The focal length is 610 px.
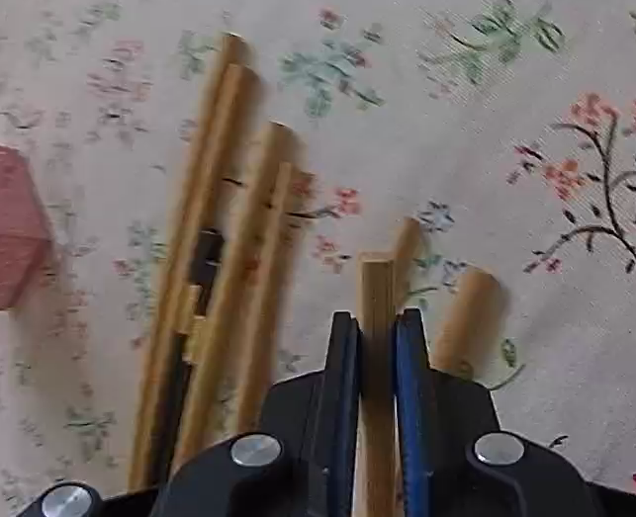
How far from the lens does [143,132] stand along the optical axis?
0.252 metres

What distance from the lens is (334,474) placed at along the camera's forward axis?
0.266 ft

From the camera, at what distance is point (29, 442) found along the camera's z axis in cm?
30.3

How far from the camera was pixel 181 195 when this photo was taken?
0.235 m

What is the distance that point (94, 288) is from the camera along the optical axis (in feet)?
0.879

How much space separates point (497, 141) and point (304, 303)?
81 millimetres

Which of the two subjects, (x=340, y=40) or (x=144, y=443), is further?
(x=144, y=443)

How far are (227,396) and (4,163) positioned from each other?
0.178m

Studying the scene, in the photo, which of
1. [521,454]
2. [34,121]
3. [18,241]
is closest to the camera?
[521,454]

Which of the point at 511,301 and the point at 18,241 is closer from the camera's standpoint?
the point at 511,301

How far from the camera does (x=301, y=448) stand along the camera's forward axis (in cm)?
8.7

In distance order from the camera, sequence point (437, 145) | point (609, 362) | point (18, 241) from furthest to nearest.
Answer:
point (18, 241), point (437, 145), point (609, 362)

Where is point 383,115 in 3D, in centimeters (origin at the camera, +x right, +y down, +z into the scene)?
(2.0, -4.5, 18.6)

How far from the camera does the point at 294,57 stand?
0.681ft

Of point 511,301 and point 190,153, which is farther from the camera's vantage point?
point 190,153

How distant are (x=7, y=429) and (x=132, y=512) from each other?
29.3cm

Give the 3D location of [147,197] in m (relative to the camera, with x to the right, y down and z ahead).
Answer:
(-0.071, -0.024, 0.248)

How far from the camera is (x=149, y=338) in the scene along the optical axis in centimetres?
24.3

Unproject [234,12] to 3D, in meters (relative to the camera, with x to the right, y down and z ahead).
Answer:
(-0.034, -0.096, 0.226)

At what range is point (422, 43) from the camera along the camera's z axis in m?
0.179

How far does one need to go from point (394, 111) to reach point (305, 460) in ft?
0.417

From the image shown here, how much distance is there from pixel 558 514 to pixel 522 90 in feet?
0.412

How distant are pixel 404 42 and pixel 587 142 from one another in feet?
0.221
